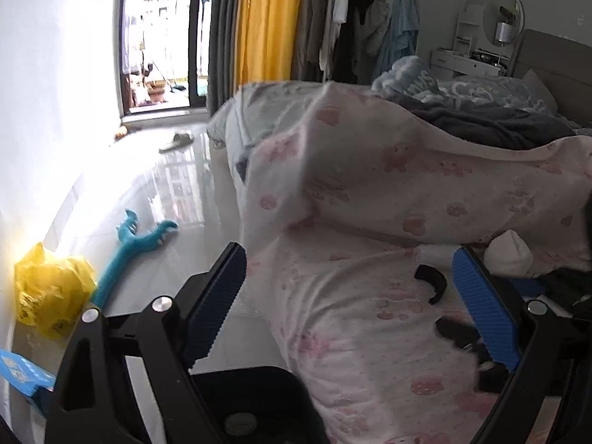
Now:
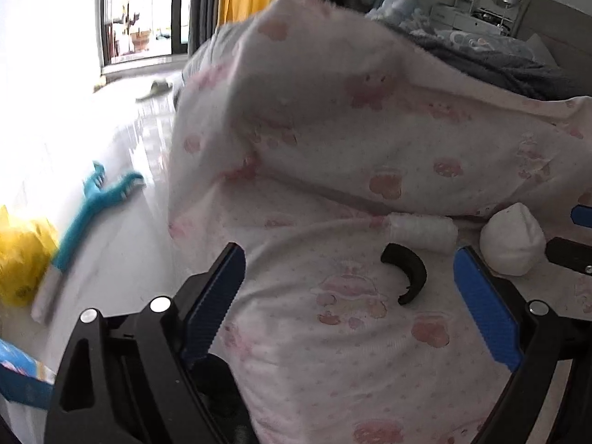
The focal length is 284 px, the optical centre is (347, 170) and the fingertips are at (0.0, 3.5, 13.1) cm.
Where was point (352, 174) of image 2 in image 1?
[389, 220]
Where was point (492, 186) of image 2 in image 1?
[489, 220]
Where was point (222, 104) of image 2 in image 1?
[295, 174]
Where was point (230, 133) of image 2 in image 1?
[301, 195]
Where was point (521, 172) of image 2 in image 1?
[510, 207]
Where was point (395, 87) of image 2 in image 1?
[415, 153]
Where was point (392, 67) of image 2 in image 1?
[412, 139]
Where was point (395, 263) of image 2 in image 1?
[424, 278]
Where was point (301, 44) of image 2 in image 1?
[348, 127]
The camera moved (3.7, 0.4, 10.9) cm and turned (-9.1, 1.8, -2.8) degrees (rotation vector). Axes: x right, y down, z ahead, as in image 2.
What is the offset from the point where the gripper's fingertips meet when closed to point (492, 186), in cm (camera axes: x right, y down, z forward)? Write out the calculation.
Match in image 1: (489, 220)
Lens distortion: too large to triangulate
Depth by eye: about 25.9 cm
Right of the camera: about 14.6 cm
Down from the camera: about 1.6 cm
From the fingertips = (right, down, depth) - fingertips = (14.6, 1.6, 25.9) - (0.0, 3.5, 13.1) = (14.6, -1.9, 12.8) cm
If I closed now, would that point be between the fingertips? no
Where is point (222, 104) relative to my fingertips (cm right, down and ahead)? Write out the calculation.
Match in image 1: (295, 174)
Lens distortion: too large to triangulate
Depth by eye: about 22.8 cm
Right of the camera: about -11.0 cm
Down from the camera: about -5.7 cm
From the fingertips = (right, down, depth) - fingertips = (-11.0, -5.7, 22.8) - (0.0, 3.5, 13.1) = (-11.0, -9.2, 9.7) cm
If I closed now, would that point be between the fingertips? no
